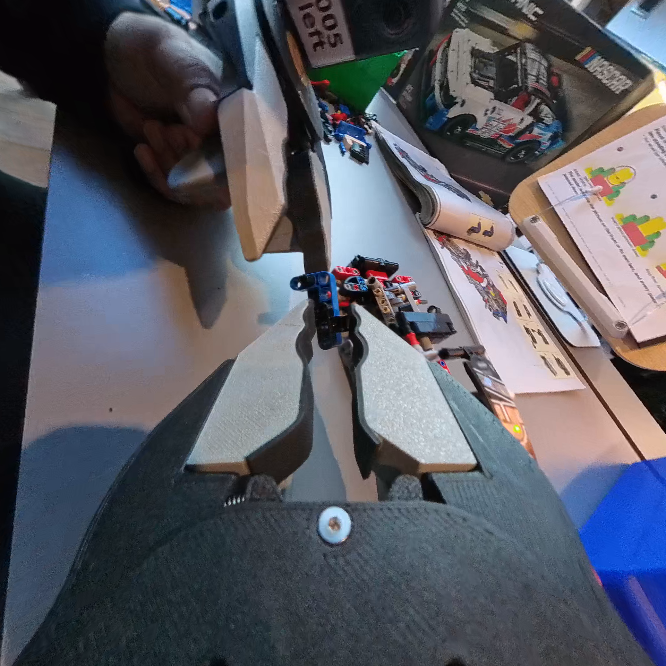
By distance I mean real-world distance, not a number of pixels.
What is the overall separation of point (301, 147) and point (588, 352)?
0.574m

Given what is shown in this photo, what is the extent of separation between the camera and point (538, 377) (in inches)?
13.27

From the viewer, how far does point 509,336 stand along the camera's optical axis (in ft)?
1.163

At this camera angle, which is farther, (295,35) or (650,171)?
(650,171)

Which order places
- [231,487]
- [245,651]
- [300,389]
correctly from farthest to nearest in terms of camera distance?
1. [300,389]
2. [231,487]
3. [245,651]

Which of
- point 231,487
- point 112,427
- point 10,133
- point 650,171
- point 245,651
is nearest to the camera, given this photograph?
point 245,651

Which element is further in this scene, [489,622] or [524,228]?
[524,228]

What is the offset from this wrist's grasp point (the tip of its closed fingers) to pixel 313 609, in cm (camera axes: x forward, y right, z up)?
(-11.2, -0.2, -5.4)

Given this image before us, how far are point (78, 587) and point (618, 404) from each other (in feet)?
2.048

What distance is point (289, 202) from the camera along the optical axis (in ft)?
0.544

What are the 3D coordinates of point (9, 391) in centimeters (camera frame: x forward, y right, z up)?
(11.6, -13.5, -2.4)

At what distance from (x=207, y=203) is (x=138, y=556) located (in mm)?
220

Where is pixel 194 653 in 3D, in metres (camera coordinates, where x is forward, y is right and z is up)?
(0.037, -0.018, -0.042)

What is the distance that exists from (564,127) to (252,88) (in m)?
0.599

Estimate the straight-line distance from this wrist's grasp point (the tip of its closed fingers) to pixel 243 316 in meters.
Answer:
0.066

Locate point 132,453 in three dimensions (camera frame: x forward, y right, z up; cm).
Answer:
(12.2, -8.7, -5.3)

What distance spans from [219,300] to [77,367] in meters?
0.078

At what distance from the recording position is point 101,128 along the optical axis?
7.91 inches

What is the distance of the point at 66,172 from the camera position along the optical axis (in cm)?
17.1

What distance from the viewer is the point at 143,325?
0.493ft

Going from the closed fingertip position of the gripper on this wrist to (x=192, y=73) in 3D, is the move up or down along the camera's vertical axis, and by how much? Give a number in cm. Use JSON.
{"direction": "up", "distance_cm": 11.2}

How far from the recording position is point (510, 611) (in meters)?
0.041

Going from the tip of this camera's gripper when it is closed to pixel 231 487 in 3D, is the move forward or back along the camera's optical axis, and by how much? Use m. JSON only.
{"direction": "back", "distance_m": 0.094}

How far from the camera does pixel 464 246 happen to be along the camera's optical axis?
1.389ft

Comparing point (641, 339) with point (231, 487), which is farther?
point (641, 339)

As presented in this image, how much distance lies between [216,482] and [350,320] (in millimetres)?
84

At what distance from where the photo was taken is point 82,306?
141 millimetres
